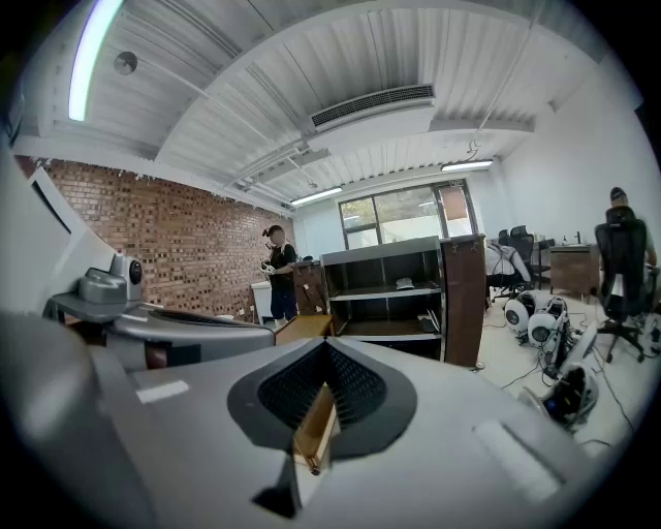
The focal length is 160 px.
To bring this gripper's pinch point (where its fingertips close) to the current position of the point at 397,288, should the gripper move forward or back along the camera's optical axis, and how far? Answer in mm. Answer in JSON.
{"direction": "forward", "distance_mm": 855}

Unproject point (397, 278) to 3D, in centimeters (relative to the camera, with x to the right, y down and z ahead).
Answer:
(59.7, 15.4, 126.2)

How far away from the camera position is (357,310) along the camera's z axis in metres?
1.399

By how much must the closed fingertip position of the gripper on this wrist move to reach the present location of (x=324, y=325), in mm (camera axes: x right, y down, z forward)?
(-9, 332, 764)

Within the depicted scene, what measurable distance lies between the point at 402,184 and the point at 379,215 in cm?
100.4

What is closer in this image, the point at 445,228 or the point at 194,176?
the point at 194,176

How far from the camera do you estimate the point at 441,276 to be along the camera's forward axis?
0.769 meters

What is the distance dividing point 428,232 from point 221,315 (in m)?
4.721

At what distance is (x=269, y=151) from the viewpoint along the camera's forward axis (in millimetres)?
2117

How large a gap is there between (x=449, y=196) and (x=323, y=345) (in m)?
4.852

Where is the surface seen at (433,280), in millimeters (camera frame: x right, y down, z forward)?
(762, 144, 989)

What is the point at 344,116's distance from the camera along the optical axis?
4.441ft

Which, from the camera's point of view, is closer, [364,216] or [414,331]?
[414,331]

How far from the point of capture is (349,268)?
1.438 meters

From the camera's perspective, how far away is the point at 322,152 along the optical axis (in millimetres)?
2283

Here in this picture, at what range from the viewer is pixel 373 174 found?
3.443 metres

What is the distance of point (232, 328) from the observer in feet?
0.302

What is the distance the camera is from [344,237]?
412.1cm

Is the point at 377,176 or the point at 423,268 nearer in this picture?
the point at 423,268

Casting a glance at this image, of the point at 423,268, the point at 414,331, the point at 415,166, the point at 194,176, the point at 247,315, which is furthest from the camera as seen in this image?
the point at 415,166

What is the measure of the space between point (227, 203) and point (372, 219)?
3.383 m

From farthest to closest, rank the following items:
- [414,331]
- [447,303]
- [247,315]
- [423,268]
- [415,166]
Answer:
[415,166]
[247,315]
[423,268]
[414,331]
[447,303]

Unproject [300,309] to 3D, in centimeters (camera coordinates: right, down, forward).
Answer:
(-22.4, 39.8, 121.9)

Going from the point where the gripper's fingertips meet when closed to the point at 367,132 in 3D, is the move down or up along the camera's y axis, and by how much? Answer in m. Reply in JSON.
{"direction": "up", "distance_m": 1.700}

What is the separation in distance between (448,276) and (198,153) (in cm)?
320.0

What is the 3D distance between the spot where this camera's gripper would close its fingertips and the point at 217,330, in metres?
0.067

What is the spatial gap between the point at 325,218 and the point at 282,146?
92.82 inches
